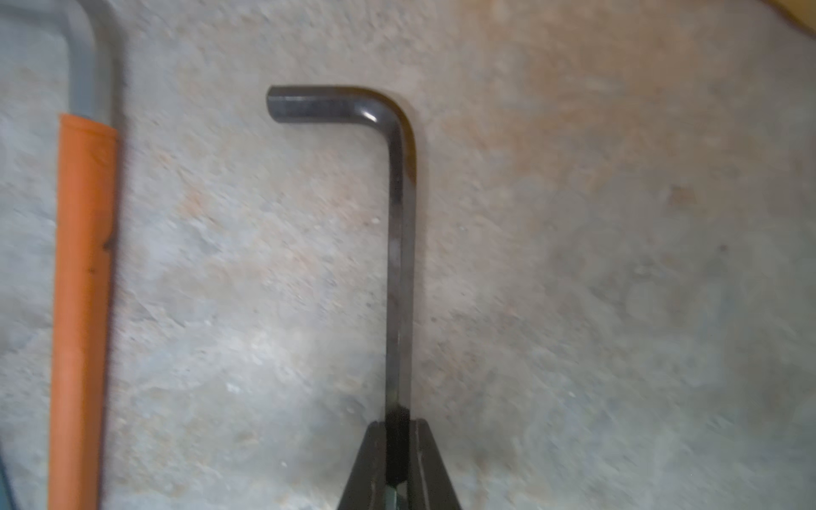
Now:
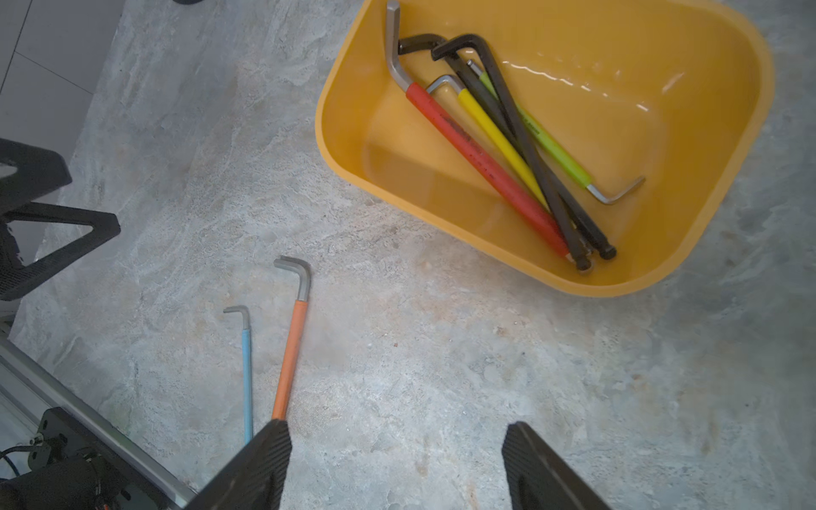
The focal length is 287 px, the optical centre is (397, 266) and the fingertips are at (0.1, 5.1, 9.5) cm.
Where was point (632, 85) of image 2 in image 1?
out of view
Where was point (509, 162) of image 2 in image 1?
out of view
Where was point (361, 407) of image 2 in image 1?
[320, 408]
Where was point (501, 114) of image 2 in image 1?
out of view
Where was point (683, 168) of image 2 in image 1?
out of view
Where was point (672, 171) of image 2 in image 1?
out of view
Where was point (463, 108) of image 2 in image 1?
out of view
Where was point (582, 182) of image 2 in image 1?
out of view
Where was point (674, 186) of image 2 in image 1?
out of view
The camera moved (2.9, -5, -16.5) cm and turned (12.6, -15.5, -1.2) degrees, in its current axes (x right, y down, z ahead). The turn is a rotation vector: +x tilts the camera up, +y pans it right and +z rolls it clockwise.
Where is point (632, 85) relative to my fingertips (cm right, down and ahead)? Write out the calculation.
Match in image 1: out of view, so can't triangulate
Depth by eye ≈ 20.8 cm
Right of the camera ≈ 17.1 cm
Down from the camera ≈ -12.3 cm
Offset = (right, down, depth) − fingertips = (17.1, -12.3, 20.8) − (0.1, 5.1, 9.5) = (17.0, -17.4, 11.3) cm
Between the fingers? no
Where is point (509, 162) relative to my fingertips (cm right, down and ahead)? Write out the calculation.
Match in image 1: out of view, so can't triangulate
Depth by eye ≈ 23.5 cm
Right of the camera ≈ 9.2 cm
Down from the camera ≈ -7.9 cm
Offset = (right, down, depth) − fingertips = (9.2, -7.9, 23.5) − (0.1, 5.1, 9.5) = (9.1, -13.0, 14.0) cm
Between the fingers? no
